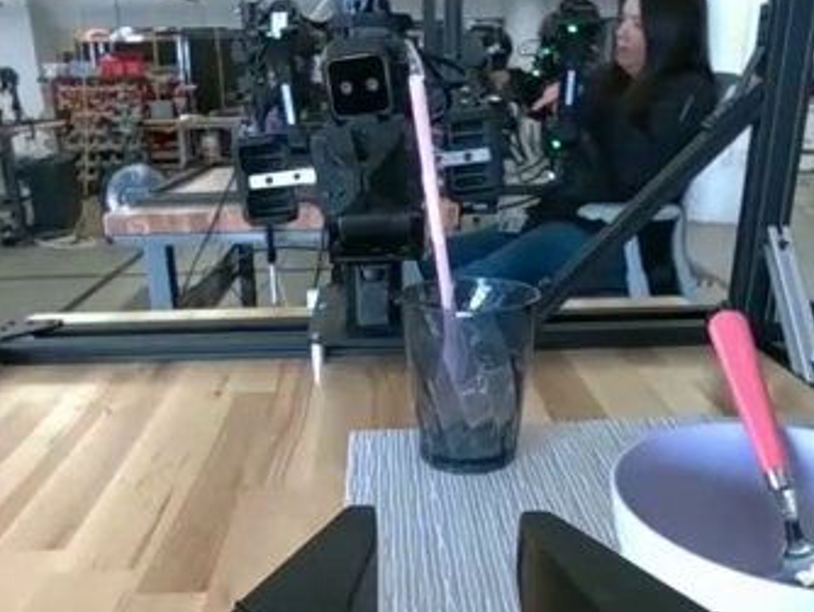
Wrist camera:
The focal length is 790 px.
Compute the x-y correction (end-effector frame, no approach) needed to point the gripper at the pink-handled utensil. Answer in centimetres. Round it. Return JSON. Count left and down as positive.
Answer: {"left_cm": -17, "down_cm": 12}
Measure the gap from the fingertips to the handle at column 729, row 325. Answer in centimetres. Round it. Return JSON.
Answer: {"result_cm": 35}
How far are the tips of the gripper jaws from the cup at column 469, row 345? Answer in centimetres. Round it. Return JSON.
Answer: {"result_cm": 38}
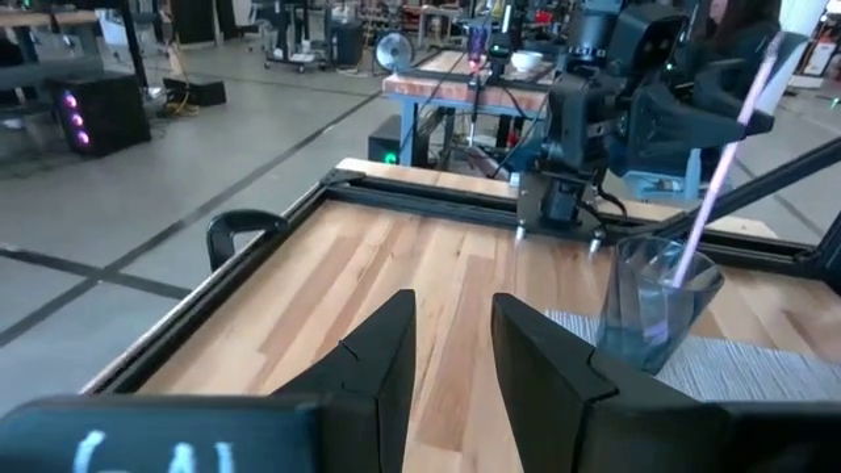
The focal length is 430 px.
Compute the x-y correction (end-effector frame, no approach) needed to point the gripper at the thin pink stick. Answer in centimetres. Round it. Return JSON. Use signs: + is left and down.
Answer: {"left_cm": -18, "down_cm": -1}
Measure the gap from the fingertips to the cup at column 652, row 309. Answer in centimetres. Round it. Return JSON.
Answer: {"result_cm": 32}
